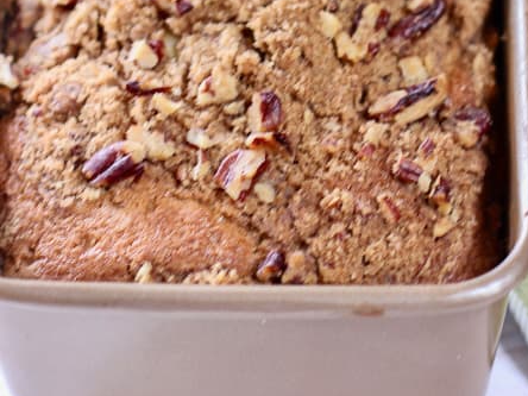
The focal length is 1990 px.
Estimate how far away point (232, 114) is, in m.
0.461
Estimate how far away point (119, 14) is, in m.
0.472
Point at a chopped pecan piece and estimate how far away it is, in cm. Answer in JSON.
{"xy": [401, 99], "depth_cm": 46.6}
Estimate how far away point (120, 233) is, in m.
0.446
